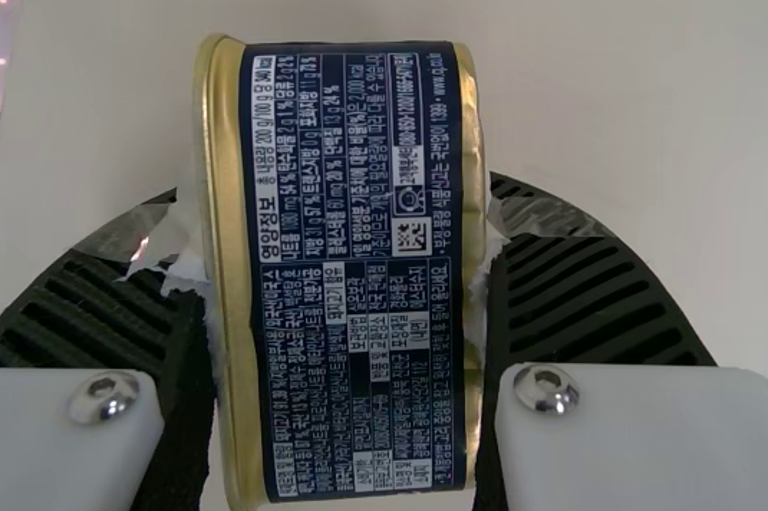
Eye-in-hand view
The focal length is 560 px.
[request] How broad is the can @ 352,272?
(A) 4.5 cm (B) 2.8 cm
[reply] A
